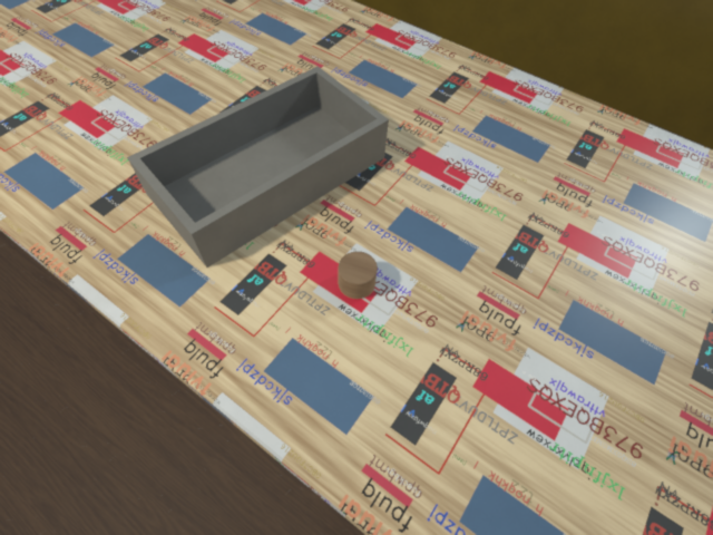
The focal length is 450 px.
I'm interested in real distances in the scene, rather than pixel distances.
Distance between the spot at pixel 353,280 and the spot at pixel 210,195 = 0.164 m
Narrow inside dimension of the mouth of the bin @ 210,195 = 0.089 m
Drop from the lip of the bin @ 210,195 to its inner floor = 0.040 m
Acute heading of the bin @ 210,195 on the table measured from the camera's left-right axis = 41 degrees
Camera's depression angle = 58 degrees
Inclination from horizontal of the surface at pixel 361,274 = 0 degrees
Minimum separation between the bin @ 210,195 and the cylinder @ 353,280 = 0.076 m
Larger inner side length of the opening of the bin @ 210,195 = 0.189 m
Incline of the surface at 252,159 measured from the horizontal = 0 degrees
